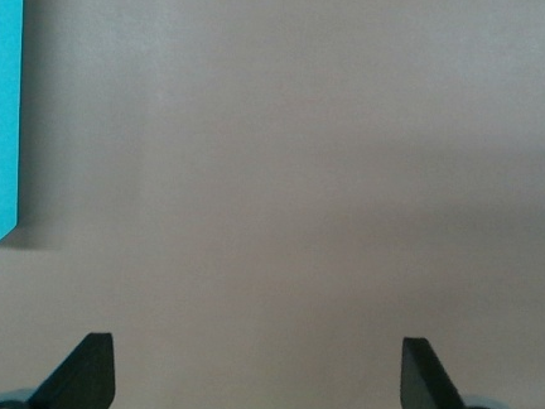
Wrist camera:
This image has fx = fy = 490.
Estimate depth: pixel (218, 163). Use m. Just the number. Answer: 0.633
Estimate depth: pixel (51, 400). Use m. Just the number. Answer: 0.119
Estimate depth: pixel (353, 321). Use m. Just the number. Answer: 0.691
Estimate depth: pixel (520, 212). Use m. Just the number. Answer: 0.658
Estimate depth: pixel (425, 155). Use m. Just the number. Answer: 0.637
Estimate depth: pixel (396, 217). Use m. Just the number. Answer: 0.656
